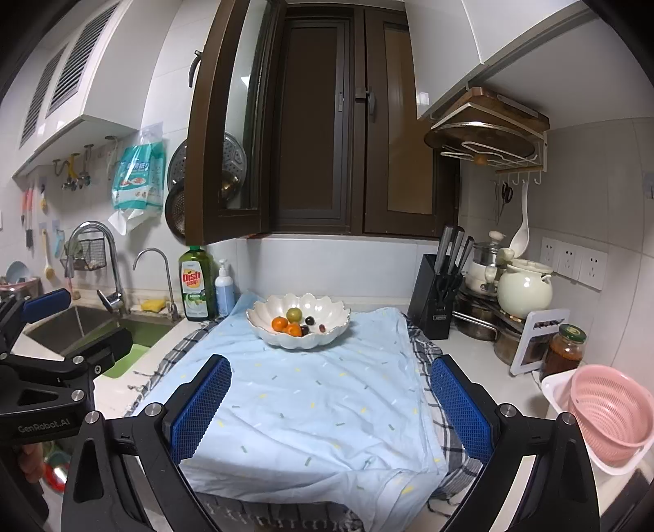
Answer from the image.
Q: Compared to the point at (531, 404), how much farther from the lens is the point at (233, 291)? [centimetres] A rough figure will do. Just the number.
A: 41
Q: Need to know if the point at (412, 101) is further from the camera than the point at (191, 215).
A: Yes.
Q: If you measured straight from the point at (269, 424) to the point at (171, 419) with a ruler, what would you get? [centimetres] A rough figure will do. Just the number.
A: 36
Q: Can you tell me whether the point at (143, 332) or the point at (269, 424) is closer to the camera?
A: point at (269, 424)
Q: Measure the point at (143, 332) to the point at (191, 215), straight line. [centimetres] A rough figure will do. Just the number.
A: 56
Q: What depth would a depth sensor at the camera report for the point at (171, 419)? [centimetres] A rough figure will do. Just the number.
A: 6
